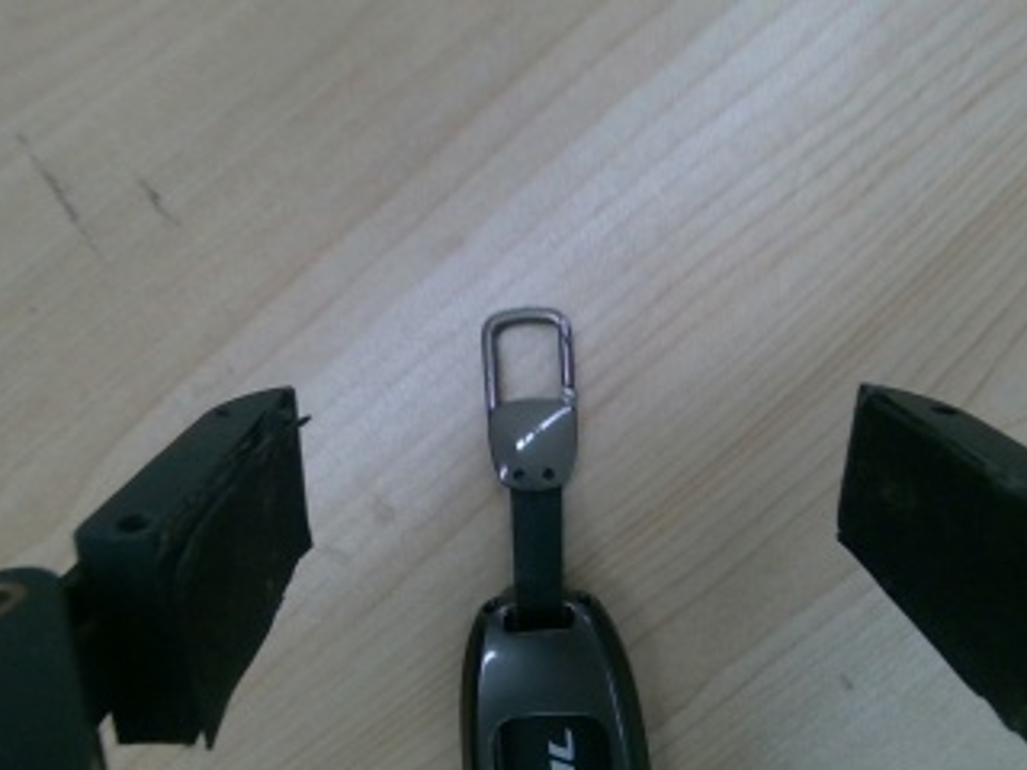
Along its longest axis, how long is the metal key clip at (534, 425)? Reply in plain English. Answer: Estimated 4.3 cm.
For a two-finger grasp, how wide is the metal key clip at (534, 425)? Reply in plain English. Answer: Close to 2.0 cm.
